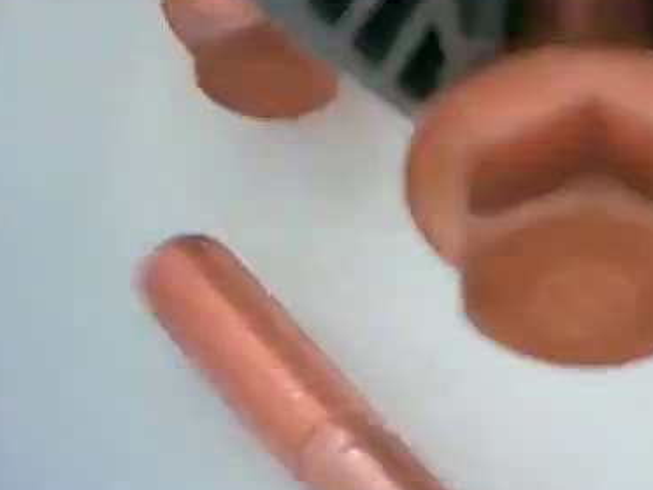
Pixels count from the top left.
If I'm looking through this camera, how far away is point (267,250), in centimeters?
18.0

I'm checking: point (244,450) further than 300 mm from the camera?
No.

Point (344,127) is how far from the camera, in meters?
0.172

